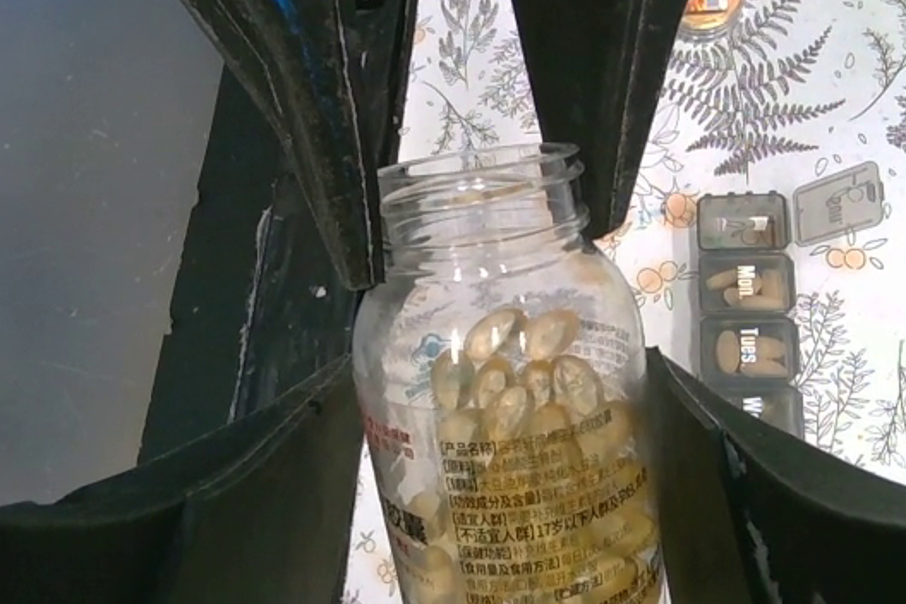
How far off is the pill bottle at pixel [498, 352] from whoever took this picture? Roughly is fine. Spell it out.
Answer:
Ten centimetres
